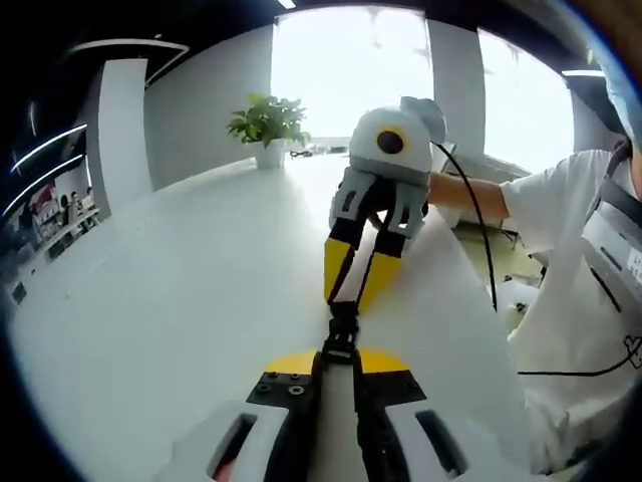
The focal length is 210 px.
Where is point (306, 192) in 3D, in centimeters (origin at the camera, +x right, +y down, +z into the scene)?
(-5.1, -13.1, 44.7)

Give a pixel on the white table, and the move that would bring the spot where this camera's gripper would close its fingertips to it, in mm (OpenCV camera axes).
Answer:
(172, 301), offset (-147, -4, 33)

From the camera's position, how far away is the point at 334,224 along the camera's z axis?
0.575 ft

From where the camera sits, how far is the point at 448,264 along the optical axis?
8.16 inches

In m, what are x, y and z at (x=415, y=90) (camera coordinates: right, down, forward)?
(0.895, -1.689, 1.610)

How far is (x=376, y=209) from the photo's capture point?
20.5 cm

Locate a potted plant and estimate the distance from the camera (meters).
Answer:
[267, 125], 0.733 meters

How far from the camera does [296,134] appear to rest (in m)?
0.81

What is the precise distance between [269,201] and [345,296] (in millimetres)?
299

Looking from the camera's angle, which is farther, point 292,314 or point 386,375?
point 292,314

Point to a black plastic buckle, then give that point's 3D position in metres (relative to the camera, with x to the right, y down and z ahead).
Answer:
(342, 332), at (0.008, 0.052, 0.131)

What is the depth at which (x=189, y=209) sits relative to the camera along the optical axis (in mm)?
399

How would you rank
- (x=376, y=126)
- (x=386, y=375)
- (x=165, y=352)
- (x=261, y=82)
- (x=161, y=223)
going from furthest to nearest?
(x=261, y=82) > (x=161, y=223) > (x=376, y=126) > (x=165, y=352) > (x=386, y=375)

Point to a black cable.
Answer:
(485, 230)

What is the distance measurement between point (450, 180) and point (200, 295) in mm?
345

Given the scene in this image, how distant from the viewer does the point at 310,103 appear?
1.92 meters

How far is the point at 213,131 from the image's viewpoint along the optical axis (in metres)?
2.09

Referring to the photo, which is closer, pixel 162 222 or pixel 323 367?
pixel 323 367

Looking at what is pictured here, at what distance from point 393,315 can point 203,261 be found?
0.21m

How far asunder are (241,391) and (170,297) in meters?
0.13

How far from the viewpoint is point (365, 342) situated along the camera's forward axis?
13.1cm

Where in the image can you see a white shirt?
(562, 276)
